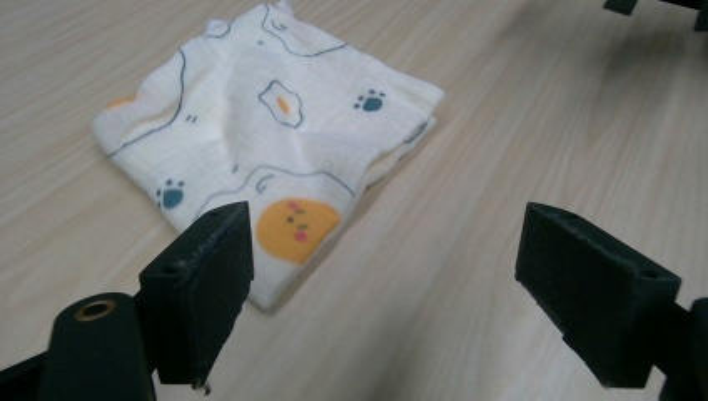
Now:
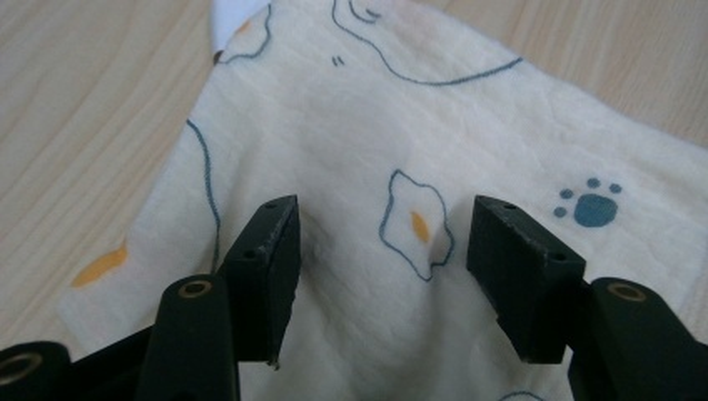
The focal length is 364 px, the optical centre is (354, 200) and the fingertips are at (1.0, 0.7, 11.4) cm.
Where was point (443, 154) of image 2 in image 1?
[305, 82]
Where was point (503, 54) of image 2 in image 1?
[339, 42]
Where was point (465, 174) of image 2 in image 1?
[314, 90]
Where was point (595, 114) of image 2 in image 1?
[377, 66]
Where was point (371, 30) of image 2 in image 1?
[281, 33]
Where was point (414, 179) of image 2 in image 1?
[286, 88]
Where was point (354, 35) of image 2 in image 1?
[272, 34]
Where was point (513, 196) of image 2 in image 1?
[335, 99]
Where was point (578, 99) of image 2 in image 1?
[370, 60]
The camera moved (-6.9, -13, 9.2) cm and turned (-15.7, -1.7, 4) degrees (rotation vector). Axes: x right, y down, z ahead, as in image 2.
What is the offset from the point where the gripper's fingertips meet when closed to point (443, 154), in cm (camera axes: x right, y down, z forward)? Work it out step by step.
Match in image 1: (305, 82)
Lens distortion: small
Corrected for the turn = (305, 82) rotated by (15.7, 1.7, -4) degrees = (297, -37)
Parallax in y = -37 − 154 = -191 px
Pixels from centre = -37 − 200 = -237 px
Depth = (focal length × move down − pixels from centre × move ahead) / parallax = (364 × (-13) − (-237) × 9.2) / (-191) = (-4732 − (-2180.4)) / (-191) = -2551.6 / (-191) = 13.4 cm
Right of the camera = (x − centre x) × depth / focal length = (443 − 354) × 13.4 / 364 = 3.3 cm
Down from the camera = (y − centre y) × depth / focal length = (154 − 200) × 13.4 / 364 = -1.7 cm
From the fingertips = (right, down, depth) − fingertips = (3.3, -1.7, 13.4) − (1.0, 0.7, 11.4) = (2.3, -2.4, 2.0) cm
Between the fingers? no
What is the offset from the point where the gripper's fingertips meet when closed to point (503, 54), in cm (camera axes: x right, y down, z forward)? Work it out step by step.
Match in image 1: (339, 42)
Lens distortion: small
Corrected for the turn = (339, 42) rotated by (15.7, 1.7, -4) degrees = (331, -95)
Parallax in x = 331 − 503 = -172 px
Pixels from centre = 331 − 354 = -23 px
Depth = (focal length × move right − pixels from centre × move ahead) / parallax = (364 × (-6.9) − (-23) × 9.2) / (-172) = (-2511.6 − (-211.6)) / (-172) = -2300 / (-172) = 13.4 cm
Right of the camera = (x − centre x) × depth / focal length = (503 − 354) × 13.4 / 364 = 5.5 cm
Down from the camera = (y − centre y) × depth / focal length = (54 − 200) × 13.4 / 364 = -5.4 cm
From the fingertips = (right, down, depth) − fingertips = (5.5, -5.4, 13.4) − (1.0, 0.7, 11.4) = (4.5, -6.1, 2.0) cm
Between the fingers? no
